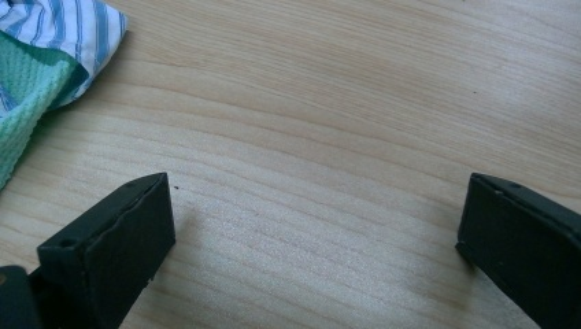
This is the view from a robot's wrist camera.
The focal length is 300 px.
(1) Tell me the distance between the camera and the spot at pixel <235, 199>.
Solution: The spot at pixel <235, 199> sits about 101 mm away.
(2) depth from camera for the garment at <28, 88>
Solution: 109 mm, roughly.
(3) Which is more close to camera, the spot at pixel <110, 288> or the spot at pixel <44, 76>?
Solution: The spot at pixel <110, 288> is the nearer one.
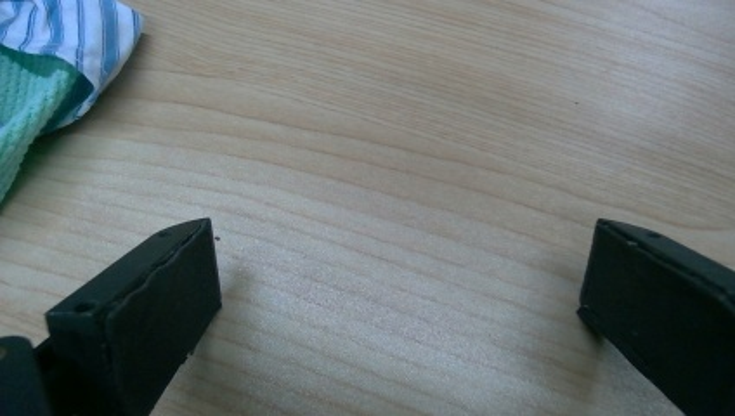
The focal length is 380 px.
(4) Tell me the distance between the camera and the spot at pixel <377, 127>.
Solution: The spot at pixel <377, 127> sits about 120 mm away.
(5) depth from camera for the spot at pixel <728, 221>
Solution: 105 mm, roughly.
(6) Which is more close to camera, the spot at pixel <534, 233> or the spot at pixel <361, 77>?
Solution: The spot at pixel <534, 233> is the nearer one.
